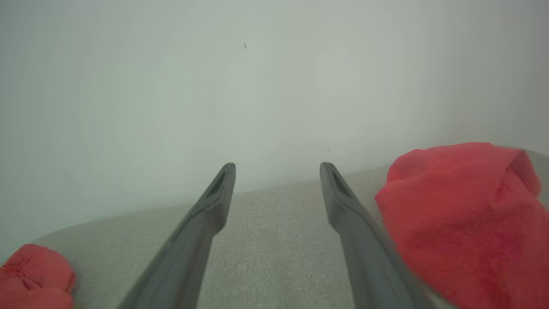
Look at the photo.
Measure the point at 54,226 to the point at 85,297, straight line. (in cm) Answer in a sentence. The vector from the point at 54,226 to the point at 85,297 has a length of 41 centimeters.
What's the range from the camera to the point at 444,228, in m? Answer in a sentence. In camera coordinates, the point at 444,228 has a depth of 0.18 meters.
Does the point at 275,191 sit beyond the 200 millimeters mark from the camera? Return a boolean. true
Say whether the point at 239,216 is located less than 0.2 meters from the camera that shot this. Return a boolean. false
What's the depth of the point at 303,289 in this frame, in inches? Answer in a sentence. The point at 303,289 lies at roughly 8 inches from the camera.
